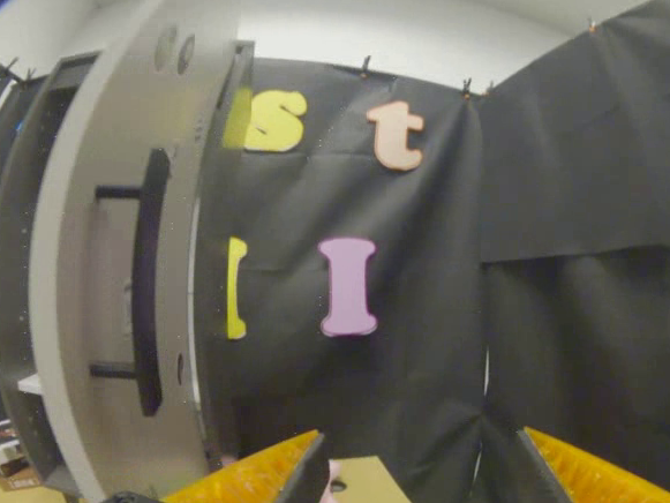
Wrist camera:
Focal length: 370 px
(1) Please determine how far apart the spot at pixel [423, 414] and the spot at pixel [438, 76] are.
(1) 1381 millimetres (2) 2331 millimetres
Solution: (1) 1381 millimetres
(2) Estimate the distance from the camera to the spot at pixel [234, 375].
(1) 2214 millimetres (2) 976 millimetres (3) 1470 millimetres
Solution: (2) 976 millimetres
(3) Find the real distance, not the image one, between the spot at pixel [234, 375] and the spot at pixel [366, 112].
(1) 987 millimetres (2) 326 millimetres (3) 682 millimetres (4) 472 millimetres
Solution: (1) 987 millimetres
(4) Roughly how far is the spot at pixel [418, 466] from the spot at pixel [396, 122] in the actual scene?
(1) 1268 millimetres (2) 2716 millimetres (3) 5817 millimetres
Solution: (1) 1268 millimetres
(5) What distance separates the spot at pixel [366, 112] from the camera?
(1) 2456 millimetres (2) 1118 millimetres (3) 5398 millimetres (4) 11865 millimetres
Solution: (2) 1118 millimetres
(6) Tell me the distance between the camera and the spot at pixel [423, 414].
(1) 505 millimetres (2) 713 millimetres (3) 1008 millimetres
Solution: (3) 1008 millimetres
